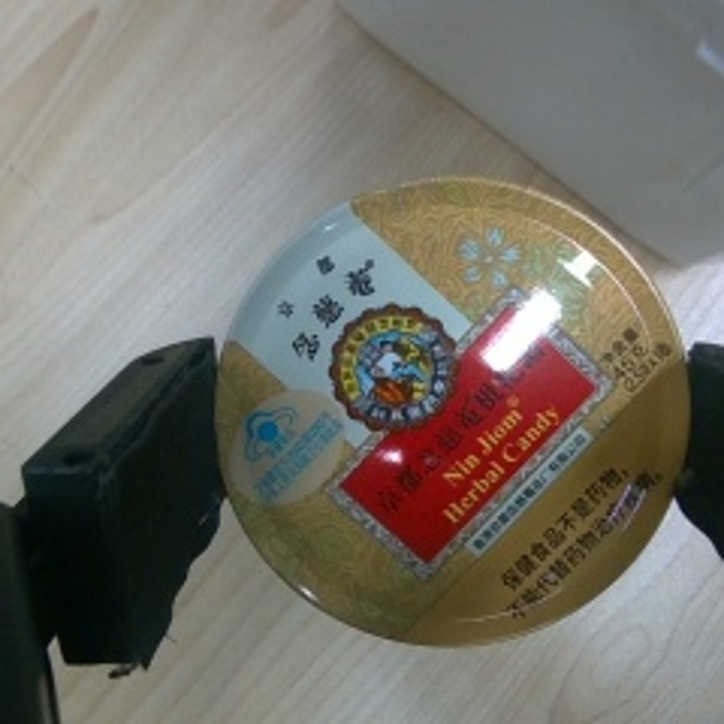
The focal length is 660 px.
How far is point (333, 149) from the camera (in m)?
0.220
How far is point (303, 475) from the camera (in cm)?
8.9
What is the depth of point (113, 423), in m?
0.073
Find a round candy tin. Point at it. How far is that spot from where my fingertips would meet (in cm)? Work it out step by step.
Where the fingertips would meet: at (445, 406), depth ≈ 11.4 cm
Round candy tin: at (454, 411), depth ≈ 8.7 cm
Ahead = object depth − fingertip depth = 8.7 − 11.4 = -2.7 cm
Right of the fingertips ≈ -0.1 cm
Down from the fingertips ≈ -0.1 cm
Total distance = √(ahead² + right² + down²) = √((-2.7)² + (-0.1)² + (-0.1)²) = 2.7 cm
